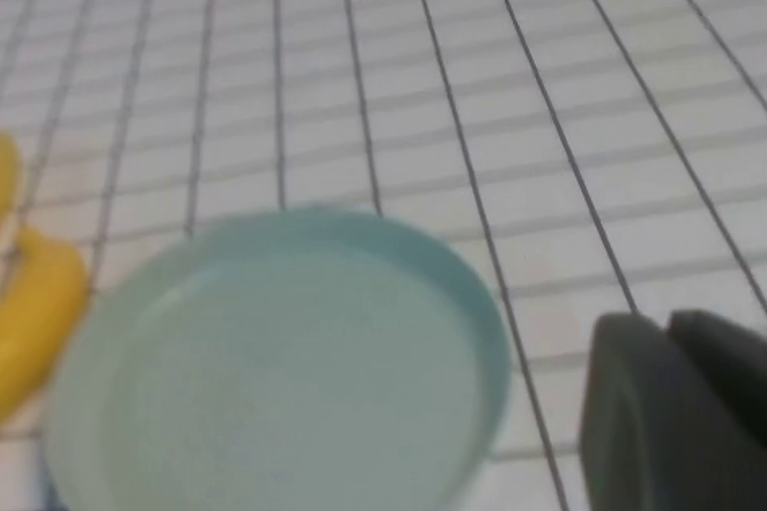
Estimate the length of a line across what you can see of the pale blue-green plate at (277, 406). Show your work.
Actual span ≈ 18.5 cm
Edge pixels: (51, 393), (507, 393)
Span in pixels = 507 - 51 = 456 px
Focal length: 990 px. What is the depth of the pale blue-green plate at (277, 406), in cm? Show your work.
Depth = focal length × actual span / span in pixels = 990 × 18.5 / 456 = 40.2 cm
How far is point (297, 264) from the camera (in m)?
0.466
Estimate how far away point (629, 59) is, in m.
0.548
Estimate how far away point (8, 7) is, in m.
0.801
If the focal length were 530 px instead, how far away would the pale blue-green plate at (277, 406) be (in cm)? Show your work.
Depth = focal length × actual span / span in pixels = 530 × 18.5 / 456 = 21.5 cm
